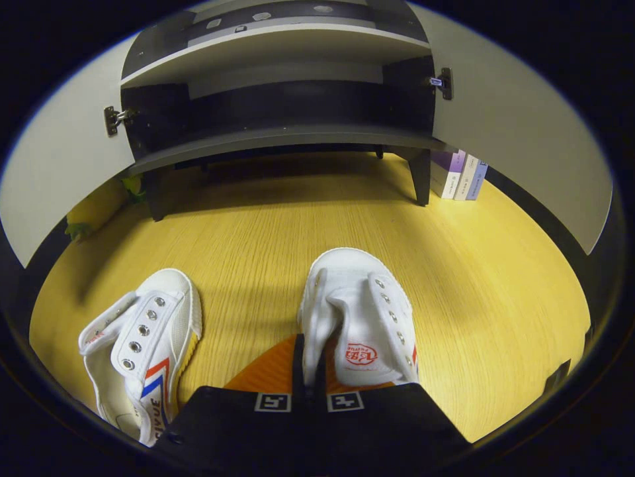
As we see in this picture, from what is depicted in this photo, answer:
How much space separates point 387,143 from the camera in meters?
0.228

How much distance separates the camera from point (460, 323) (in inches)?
6.31

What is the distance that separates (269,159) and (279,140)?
0.308 meters

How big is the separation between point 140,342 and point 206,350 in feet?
0.235

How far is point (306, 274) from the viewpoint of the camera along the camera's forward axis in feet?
0.720

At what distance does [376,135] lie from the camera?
222mm

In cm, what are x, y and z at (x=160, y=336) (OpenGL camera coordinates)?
(-11.3, -8.0, -10.5)

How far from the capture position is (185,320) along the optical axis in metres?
0.138

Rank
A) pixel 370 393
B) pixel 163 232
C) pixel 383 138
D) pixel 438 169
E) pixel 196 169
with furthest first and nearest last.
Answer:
pixel 196 169 → pixel 438 169 → pixel 163 232 → pixel 383 138 → pixel 370 393

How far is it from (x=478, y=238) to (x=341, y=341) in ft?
0.953

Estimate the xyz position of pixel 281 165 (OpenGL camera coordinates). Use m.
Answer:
(-0.082, 0.192, -0.460)

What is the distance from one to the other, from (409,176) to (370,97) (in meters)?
0.258

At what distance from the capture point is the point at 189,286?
166 millimetres

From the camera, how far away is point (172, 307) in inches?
5.27

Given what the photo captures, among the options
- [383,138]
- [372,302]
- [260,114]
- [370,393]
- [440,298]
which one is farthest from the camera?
[260,114]

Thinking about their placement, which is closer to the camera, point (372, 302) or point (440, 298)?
point (372, 302)

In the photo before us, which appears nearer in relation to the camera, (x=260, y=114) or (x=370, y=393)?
(x=370, y=393)

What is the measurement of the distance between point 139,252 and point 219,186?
8.84 inches

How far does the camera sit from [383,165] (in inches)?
18.07

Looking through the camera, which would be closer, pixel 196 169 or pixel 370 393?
pixel 370 393

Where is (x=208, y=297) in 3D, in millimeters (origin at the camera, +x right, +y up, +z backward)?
(-115, -71, -193)

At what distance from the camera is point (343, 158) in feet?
1.627

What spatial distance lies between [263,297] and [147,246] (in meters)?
0.225
